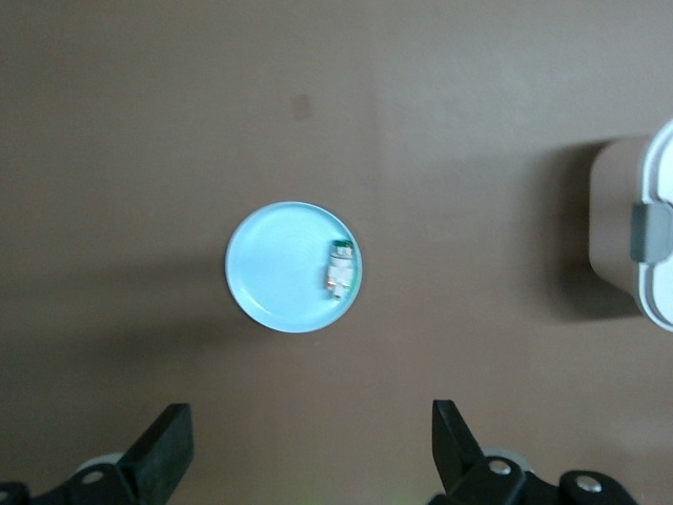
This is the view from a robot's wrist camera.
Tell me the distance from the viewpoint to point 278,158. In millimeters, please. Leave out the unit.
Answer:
544
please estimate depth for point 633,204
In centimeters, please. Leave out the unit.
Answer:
42.8
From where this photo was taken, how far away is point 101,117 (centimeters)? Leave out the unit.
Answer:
53.0
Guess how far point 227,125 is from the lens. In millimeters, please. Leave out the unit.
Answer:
534
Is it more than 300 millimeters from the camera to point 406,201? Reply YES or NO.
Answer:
YES
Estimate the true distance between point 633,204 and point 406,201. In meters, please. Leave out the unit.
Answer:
0.257
